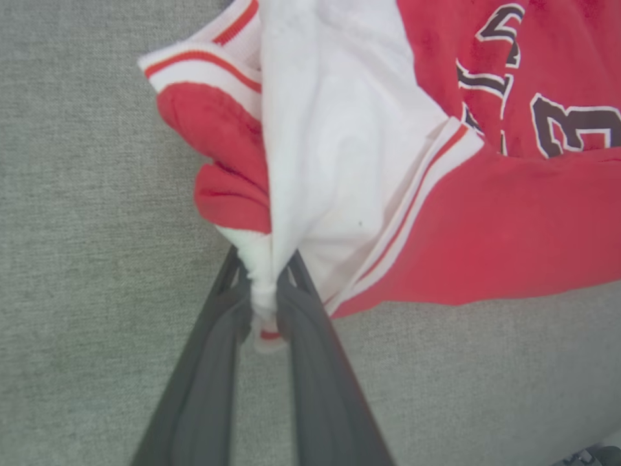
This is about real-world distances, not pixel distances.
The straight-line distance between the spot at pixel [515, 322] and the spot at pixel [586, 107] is 14.2 cm.
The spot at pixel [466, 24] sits 17.6 cm from the camera.
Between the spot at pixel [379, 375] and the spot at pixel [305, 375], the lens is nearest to the spot at pixel [305, 375].
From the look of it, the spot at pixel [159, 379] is 12.8 cm from the camera.
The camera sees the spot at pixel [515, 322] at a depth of 19.5 cm.
